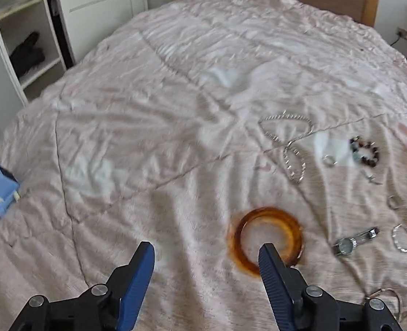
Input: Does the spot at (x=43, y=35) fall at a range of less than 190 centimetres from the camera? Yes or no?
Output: Yes
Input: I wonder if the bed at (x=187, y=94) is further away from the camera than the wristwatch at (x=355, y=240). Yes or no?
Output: Yes
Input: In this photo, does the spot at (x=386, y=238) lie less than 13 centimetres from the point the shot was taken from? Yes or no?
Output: No
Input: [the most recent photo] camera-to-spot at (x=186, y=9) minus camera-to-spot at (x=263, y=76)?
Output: Seen from the camera, the spot at (x=186, y=9) lies further off than the spot at (x=263, y=76) by about 55.6 centimetres.
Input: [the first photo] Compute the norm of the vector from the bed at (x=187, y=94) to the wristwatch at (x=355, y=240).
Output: The distance separating the bed at (x=187, y=94) and the wristwatch at (x=355, y=240) is roughly 35.1 centimetres.
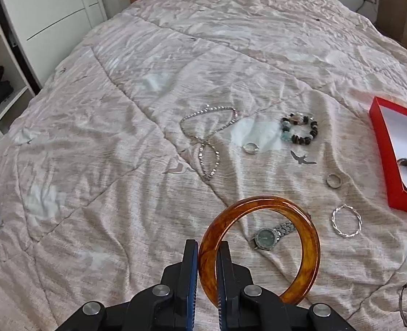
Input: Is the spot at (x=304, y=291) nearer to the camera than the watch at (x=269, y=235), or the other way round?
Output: Checking the watch at (x=269, y=235) against the spot at (x=304, y=291), the one with less depth is the spot at (x=304, y=291).
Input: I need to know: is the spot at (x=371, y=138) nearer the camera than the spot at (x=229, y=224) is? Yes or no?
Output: No
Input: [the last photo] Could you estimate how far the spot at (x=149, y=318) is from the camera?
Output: The scene depth at the spot at (x=149, y=318) is 5.8 centimetres.
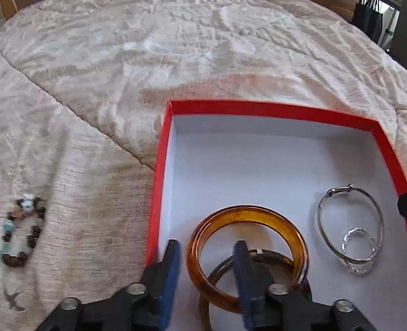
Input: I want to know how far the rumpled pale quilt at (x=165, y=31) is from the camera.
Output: Seen from the camera, the rumpled pale quilt at (x=165, y=31) lies at a depth of 34.4 centimetres.
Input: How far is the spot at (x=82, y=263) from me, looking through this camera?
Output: The camera sees the spot at (x=82, y=263) at a depth of 13.0 centimetres.
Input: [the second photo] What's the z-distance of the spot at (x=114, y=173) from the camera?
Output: Judging by eye, the spot at (x=114, y=173) is 28.5 centimetres from the camera.
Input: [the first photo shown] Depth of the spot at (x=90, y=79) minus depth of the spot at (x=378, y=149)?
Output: The depth of the spot at (x=90, y=79) minus the depth of the spot at (x=378, y=149) comes out to 22.7 centimetres.
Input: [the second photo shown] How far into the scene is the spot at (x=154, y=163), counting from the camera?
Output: The distance between the lens and the spot at (x=154, y=163) is 28.5 centimetres.
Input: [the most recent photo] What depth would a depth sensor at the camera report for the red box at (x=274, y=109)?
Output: The red box at (x=274, y=109) has a depth from the camera of 17.7 centimetres.
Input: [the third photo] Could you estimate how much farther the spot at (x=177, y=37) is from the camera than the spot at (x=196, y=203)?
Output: The spot at (x=177, y=37) is farther from the camera than the spot at (x=196, y=203) by 16.8 centimetres.
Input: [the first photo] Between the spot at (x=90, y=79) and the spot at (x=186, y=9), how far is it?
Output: A straight line from the spot at (x=186, y=9) to the spot at (x=90, y=79) would be 79.9 centimetres long.
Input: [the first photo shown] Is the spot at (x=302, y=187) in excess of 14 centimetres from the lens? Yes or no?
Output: Yes
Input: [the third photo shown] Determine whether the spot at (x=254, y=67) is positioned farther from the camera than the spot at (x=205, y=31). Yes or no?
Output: No
